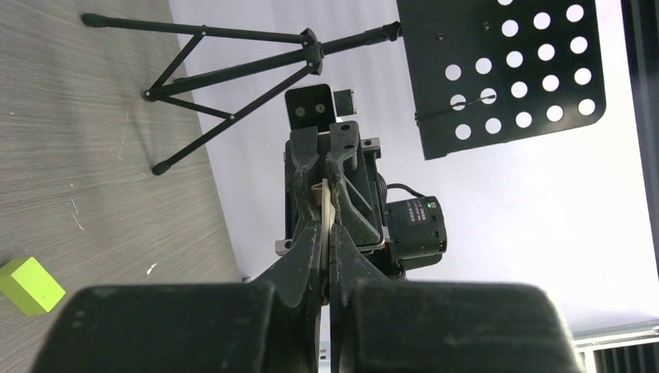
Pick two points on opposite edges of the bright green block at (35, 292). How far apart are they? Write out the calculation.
True span ≈ 5.5 cm
Edge pixels: (6, 264), (51, 308)
Span in the image = √((51 - 6)² + (308 - 264)²) = 63 px
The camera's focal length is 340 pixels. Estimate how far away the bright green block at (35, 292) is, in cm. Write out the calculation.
Distance = focal length × true span / span in the image = 340 × 5.5 / 63 = 29.7 cm
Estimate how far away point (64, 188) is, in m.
0.38
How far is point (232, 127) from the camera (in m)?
0.77
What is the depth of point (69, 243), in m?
0.37
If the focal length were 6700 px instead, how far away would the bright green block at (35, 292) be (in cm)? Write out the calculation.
Distance = focal length × true span / span in the image = 6700 × 5.5 / 63 = 584.9 cm
